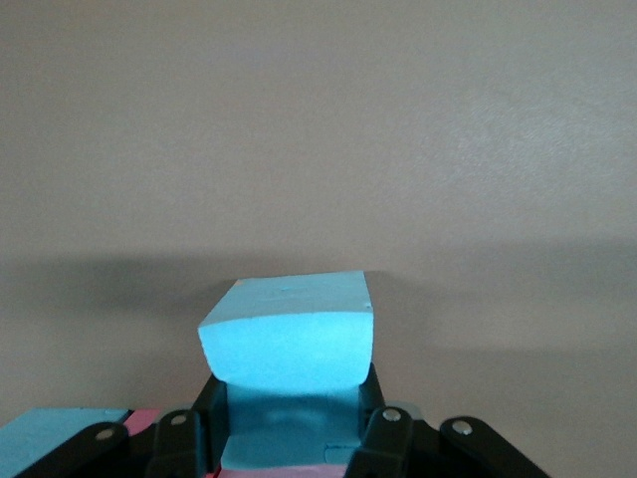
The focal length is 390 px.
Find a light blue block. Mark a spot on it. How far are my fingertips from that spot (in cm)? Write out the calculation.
Where the fingertips would meet: pixel (295, 381), depth: about 16.4 cm
Light blue block: pixel (293, 334), depth: about 12.9 cm
Forward = object depth - fingertip depth = 12.9 - 16.4 = -3.5 cm
Right of the fingertips: about 0.2 cm
Down from the fingertips: about -2.8 cm
Straight-line distance = sqrt(forward^2 + right^2 + down^2) = sqrt((-3.5)^2 + 0.2^2 + (-2.8)^2) = 4.5 cm
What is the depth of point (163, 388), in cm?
22.0
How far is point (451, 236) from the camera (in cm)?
20.5
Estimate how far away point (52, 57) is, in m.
0.210
